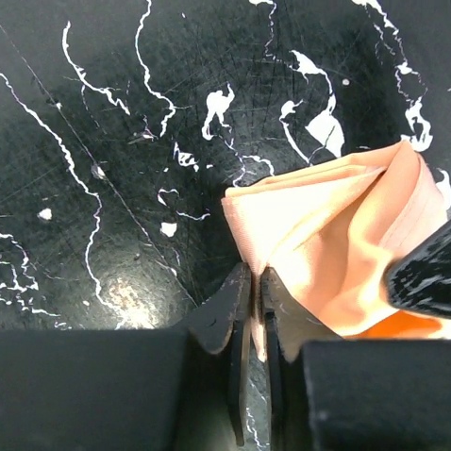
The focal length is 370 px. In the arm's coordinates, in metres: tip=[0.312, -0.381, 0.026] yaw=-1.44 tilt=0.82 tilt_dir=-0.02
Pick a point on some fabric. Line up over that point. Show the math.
Fabric: at (330, 224)
Where the gripper would land: (259, 275)
Offset right in the picture ≈ 0.028 m
Offset up in the picture ≈ 0.022 m
Picture right, in the arm's axes = (cos(yaw), sin(yaw)) = (cos(-1.44), sin(-1.44)) = (0.130, -0.991)
Picture up, in the arm's axes = (-sin(yaw), cos(yaw)) = (0.991, 0.130)
Move = offset right · picture right + offset up · picture up = 0.028 · (0.130, -0.991) + 0.022 · (0.991, 0.130) = (0.025, -0.025) m
New position = tip + move = (0.312, -0.381) + (0.025, -0.025) = (0.337, -0.406) m
Length of the move = √(0.025² + (-0.025)²) = 0.035 m
Already lined up (within 0.02 m)? 0.035 ≥ 0.02, so no
